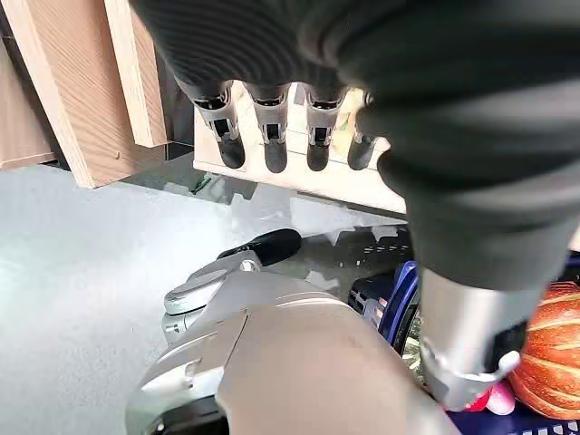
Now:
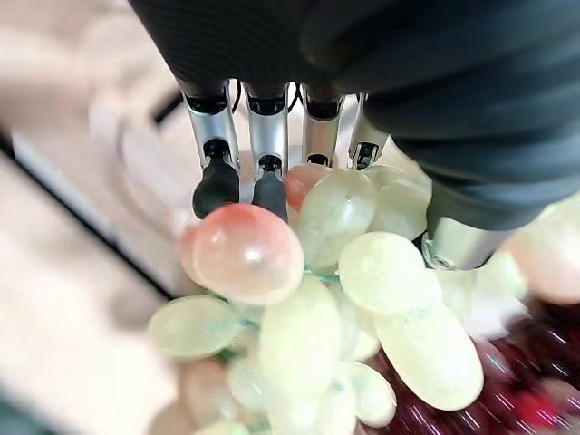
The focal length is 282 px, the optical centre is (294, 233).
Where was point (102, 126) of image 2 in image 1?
[67, 133]
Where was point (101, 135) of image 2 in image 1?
[67, 140]
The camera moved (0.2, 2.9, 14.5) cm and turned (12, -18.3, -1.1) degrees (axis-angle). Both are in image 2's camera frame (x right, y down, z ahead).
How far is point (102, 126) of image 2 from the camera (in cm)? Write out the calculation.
In image 1: (67, 133)
Lens distortion: small
Corrected for the turn = (67, 133) rotated by (-12, 18.3, 1.1) degrees = (196, 204)
Disparity in x = 196 - 102 = 94 px
Pixels from centre = 196 - 294 = -98 px
Depth = (focal length * move right - pixels from centre * move ahead) / disparity = (282 * 0.2 - (-98) * 14.5) / 94 = (56.4 - (-1421)) / 94 = 1477.4 / 94 = 15.7 cm
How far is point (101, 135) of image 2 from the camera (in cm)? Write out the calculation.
In image 1: (67, 140)
Lens distortion: small
Corrected for the turn = (67, 140) rotated by (-12, 18.3, 1.1) degrees = (195, 210)
Disparity in x = 195 - 101 = 94 px
Pixels from centre = 195 - 294 = -99 px
Depth = (focal length * move right - pixels from centre * move ahead) / disparity = (282 * 0.2 - (-99) * 14.5) / 94 = (56.4 - (-1435.5)) / 94 = 1491.9 / 94 = 15.9 cm
